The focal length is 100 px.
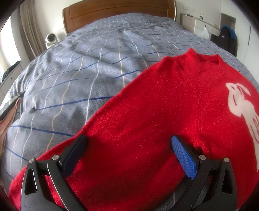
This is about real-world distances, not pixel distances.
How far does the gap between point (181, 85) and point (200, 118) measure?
56 millimetres

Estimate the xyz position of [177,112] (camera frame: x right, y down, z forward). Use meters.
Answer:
(0.061, 0.007, 0.112)

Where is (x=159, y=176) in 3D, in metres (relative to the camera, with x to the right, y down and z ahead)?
(0.028, 0.064, 0.072)

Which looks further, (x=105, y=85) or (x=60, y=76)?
(x=60, y=76)

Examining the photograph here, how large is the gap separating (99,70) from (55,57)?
30.6cm

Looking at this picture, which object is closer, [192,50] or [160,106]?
[160,106]

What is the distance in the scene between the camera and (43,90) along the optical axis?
15.7 centimetres

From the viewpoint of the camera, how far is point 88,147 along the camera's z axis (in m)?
0.094

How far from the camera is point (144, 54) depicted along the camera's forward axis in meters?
0.214

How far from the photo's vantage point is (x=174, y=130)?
10.2 cm

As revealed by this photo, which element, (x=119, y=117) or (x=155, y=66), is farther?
(x=155, y=66)

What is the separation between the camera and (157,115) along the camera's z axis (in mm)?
111

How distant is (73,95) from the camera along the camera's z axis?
0.138 m

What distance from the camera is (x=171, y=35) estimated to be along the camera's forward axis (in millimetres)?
426

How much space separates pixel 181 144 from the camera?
78mm

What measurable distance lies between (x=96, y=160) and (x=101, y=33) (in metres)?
0.731

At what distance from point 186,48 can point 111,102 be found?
0.344 metres
